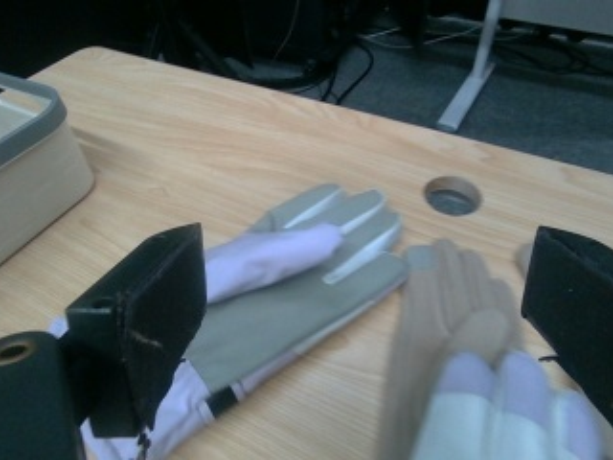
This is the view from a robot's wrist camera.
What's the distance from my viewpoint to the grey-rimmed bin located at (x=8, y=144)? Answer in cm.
30.5 centimeters.
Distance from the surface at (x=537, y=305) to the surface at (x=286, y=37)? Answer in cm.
161.5 centimeters.
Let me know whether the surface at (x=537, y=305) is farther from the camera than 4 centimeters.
Yep.
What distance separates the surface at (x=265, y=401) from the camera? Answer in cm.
25.4 centimeters.
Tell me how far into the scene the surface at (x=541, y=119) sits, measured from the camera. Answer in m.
1.396 meters.
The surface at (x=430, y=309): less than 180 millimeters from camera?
Nope.
